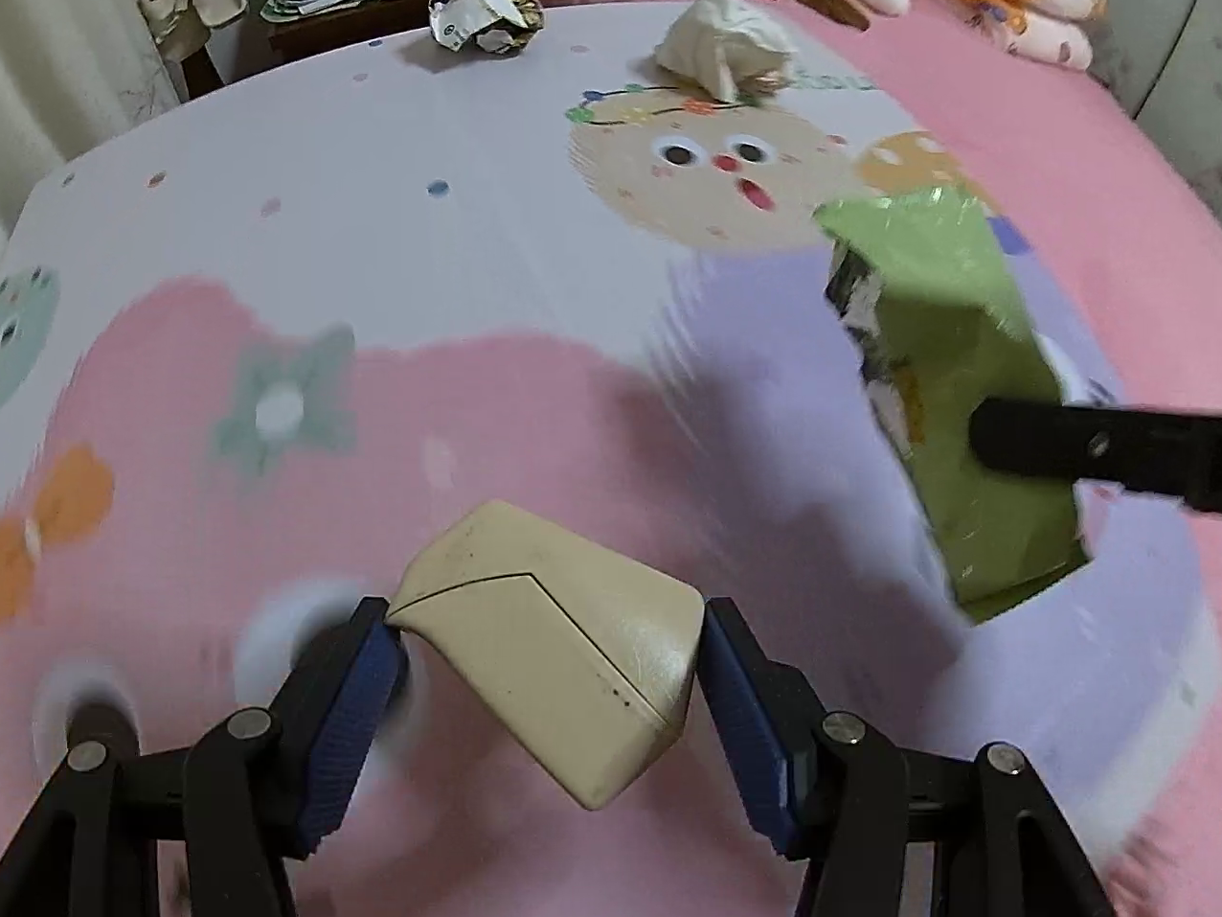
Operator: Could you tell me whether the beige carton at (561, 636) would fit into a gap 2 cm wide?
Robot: no
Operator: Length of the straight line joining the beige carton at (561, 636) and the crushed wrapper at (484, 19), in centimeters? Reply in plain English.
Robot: The distance is about 35.8 cm.
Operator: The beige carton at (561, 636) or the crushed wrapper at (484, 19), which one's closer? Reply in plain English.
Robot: The beige carton.
